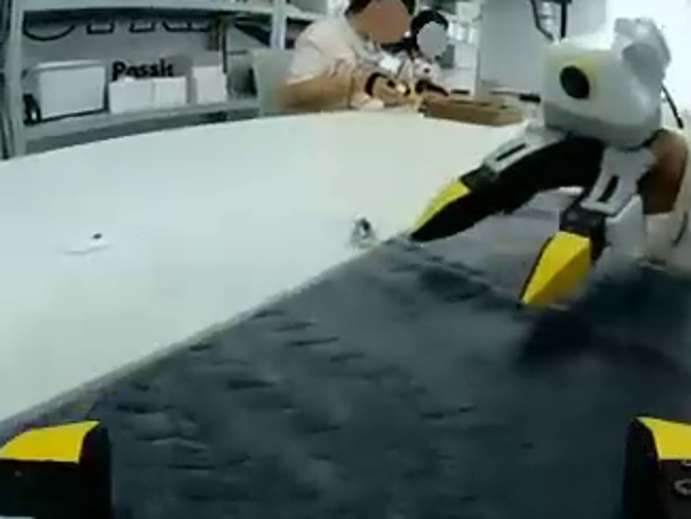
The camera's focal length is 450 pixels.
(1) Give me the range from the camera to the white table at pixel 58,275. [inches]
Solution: 10.9in.
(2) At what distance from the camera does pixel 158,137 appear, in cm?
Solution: Looks like 86.2cm.
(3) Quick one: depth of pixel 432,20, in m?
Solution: Somewhere near 2.095m.
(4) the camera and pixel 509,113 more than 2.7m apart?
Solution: no
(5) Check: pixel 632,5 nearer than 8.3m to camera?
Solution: yes
